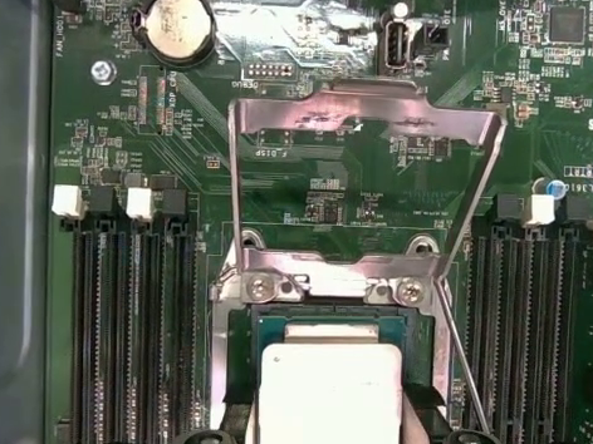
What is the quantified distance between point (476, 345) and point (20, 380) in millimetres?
143

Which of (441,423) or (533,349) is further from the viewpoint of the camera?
(533,349)

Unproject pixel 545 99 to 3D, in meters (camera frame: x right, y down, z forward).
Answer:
(0.082, -0.040, 0.160)

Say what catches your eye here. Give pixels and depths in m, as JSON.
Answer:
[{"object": "cpu", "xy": [331, 408], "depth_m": 0.150}, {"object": "open socket", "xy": [334, 282], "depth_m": 0.156}, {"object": "load plate", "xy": [359, 112], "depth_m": 0.158}]

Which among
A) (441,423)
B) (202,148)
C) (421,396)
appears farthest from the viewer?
(202,148)

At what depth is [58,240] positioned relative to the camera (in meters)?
0.157

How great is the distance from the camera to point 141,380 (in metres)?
0.160

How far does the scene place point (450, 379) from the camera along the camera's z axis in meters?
0.162

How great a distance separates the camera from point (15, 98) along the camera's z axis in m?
0.143

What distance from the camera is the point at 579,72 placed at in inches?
6.29

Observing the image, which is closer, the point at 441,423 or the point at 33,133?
the point at 441,423

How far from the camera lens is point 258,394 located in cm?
15.2

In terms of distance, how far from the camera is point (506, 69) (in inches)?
6.28

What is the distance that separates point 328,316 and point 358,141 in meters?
0.057

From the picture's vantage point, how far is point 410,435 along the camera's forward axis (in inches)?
5.38

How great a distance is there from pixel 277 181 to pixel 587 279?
10.2cm

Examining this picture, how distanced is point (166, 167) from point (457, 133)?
0.094m

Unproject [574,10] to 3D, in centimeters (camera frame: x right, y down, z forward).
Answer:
(9.1, -6.9, 15.8)
